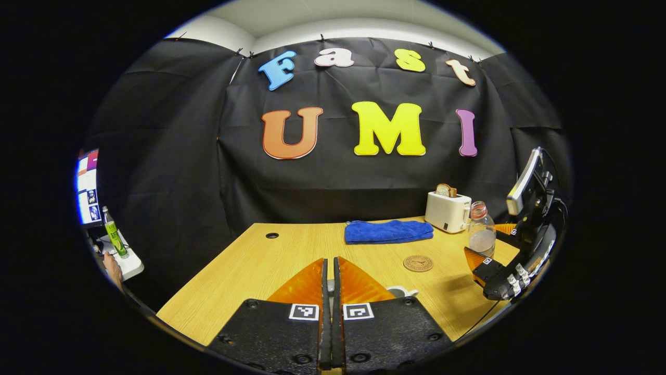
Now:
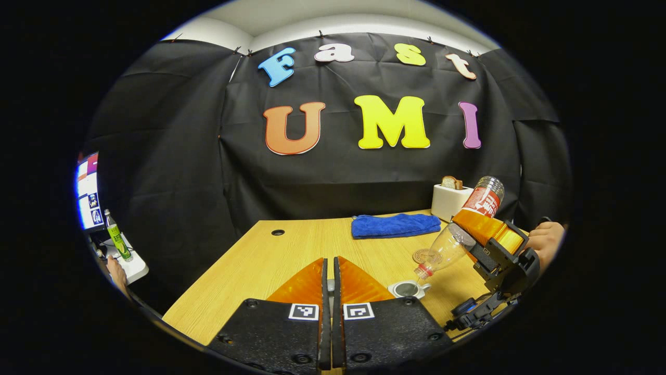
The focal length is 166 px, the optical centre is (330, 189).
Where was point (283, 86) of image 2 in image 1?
[282, 90]
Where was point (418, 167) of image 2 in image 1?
[412, 174]
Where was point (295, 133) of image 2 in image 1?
[292, 138]
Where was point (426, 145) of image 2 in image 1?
[422, 152]
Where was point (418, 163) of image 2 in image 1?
[413, 171]
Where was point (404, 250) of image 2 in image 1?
[395, 256]
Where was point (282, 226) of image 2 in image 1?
[276, 229]
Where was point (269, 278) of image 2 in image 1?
[261, 280]
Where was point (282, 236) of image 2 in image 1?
[276, 239]
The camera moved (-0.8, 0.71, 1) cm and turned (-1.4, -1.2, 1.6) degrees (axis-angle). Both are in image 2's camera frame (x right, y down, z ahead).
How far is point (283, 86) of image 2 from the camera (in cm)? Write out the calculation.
Match in image 1: (282, 90)
Lens distortion: too large to triangulate
Depth by eye: about 69.2 cm
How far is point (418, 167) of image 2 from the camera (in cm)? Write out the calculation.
Match in image 1: (412, 174)
Lens distortion: too large to triangulate
Depth by eye: about 65.8 cm
